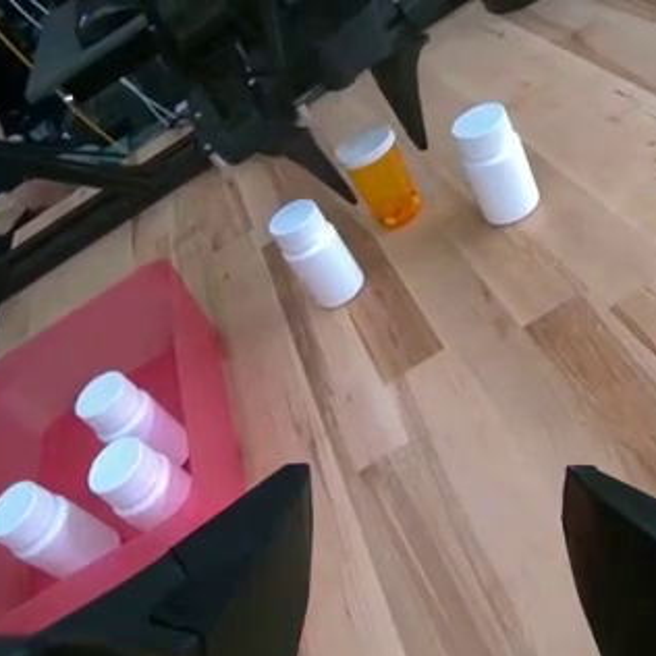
Across the image, toward the pill bottle at x=374, y=162, which way does the white bottle at x=499, y=169 need to go? Left or right? Left.
left or right: which way must the white-capped bottle at x=119, y=412 shift to be centred horizontally in the frame? Right.
With the gripper camera view in mind, would the pill bottle at x=374, y=162 be narrower than 9 cm? Return a boolean. True
If the fingers spread to 6 cm, is the white bottle at x=499, y=169 too wide for them? Return a boolean. False
Looking at the picture, is the white bottle at x=499, y=169 down or up from the white-capped bottle at x=119, y=412? Just say which. Up.
